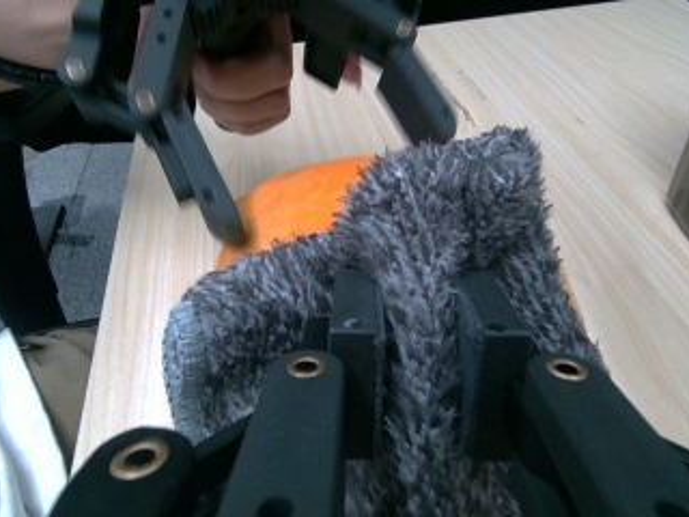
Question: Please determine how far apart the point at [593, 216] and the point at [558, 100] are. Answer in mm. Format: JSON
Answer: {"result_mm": 146}

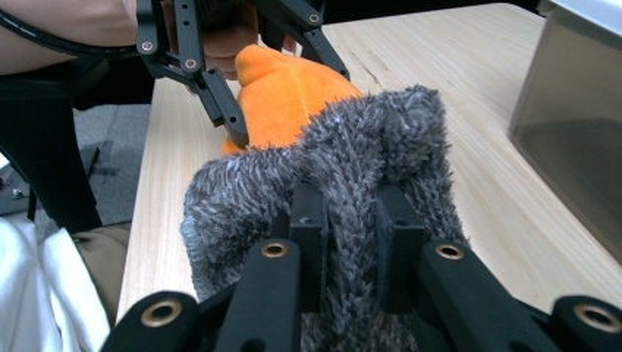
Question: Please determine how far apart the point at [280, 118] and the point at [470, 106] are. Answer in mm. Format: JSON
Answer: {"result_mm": 293}

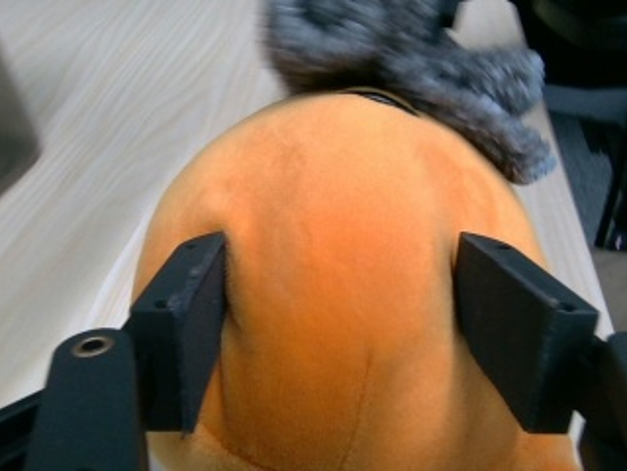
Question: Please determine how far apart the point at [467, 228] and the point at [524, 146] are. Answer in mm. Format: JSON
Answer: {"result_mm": 37}

